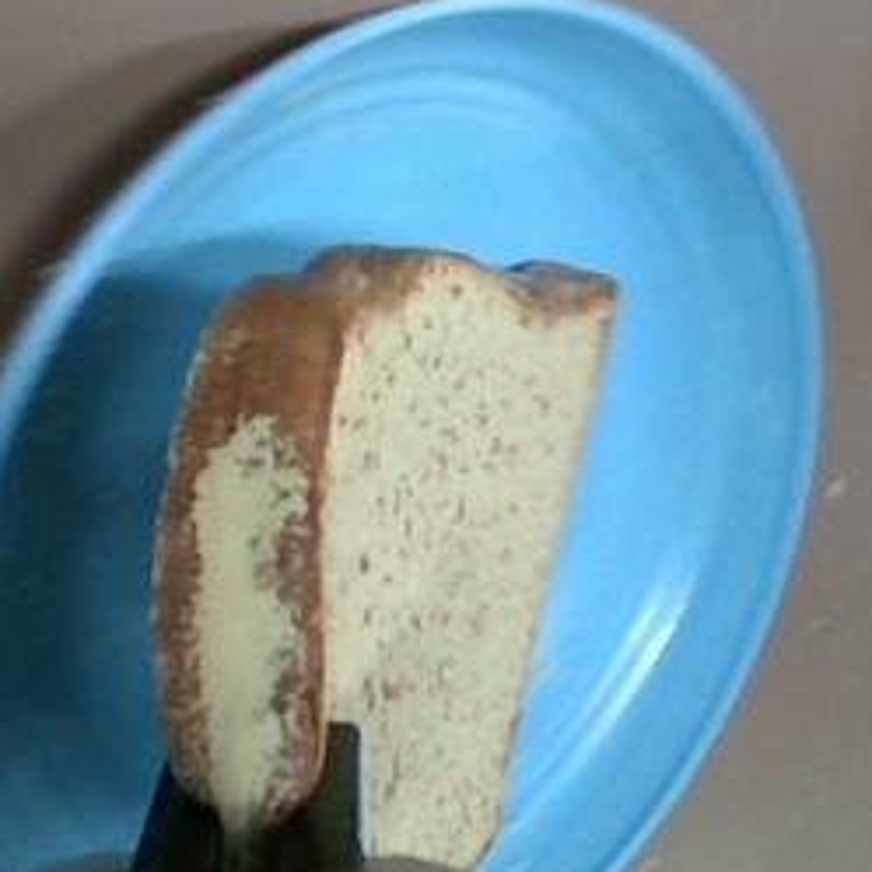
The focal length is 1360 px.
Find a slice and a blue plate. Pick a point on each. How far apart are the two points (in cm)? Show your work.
Slice: pixel (386, 404), depth: about 16.2 cm
Blue plate: pixel (502, 131), depth: about 24.6 cm
Gap in the image plane: about 4.8 cm
Depth gap = 24.6 - 16.2 = 8.4 cm
Total distance = sqrt(gap in the image plane^2 + depth gap^2) = sqrt(4.8^2 + 8.4^2) = 9.7 cm
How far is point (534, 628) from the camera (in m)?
0.199
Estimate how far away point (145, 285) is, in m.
0.212
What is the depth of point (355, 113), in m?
0.225
